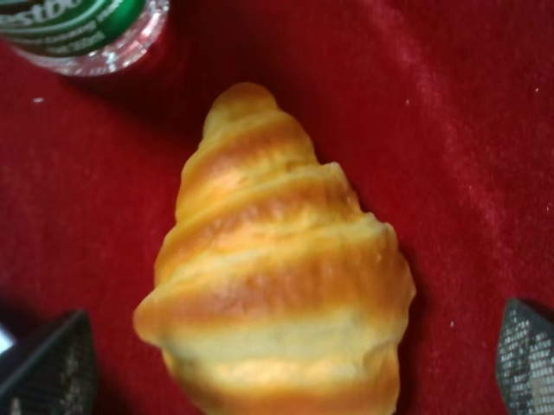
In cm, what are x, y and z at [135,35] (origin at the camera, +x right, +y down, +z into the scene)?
(-4.5, -5.7, 17.1)

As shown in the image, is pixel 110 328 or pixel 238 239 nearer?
pixel 238 239

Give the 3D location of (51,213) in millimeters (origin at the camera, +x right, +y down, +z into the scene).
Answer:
(-80, 1, 189)

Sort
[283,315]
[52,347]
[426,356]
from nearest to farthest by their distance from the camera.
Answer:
[52,347], [283,315], [426,356]

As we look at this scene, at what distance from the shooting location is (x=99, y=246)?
18.8cm

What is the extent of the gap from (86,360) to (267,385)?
4.8 centimetres

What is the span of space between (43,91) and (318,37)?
4.00 inches

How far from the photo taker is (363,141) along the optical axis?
18.7 cm

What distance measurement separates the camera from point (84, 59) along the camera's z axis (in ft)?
0.55

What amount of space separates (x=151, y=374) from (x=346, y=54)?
13.4 centimetres

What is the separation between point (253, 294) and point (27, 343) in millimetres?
56

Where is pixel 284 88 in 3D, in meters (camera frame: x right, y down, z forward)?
(0.003, -0.044, 0.189)

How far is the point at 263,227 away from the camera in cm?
14.3

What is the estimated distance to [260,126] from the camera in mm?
162

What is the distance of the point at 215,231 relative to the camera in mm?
146

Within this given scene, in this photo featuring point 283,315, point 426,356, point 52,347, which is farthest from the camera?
point 426,356

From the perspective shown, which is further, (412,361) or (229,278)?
(412,361)

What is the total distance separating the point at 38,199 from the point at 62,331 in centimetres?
10.2

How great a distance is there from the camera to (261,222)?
0.14 meters

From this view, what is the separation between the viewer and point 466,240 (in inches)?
7.22

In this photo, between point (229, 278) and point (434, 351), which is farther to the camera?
point (434, 351)

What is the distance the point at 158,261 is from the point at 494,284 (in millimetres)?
114

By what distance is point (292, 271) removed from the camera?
0.14 m
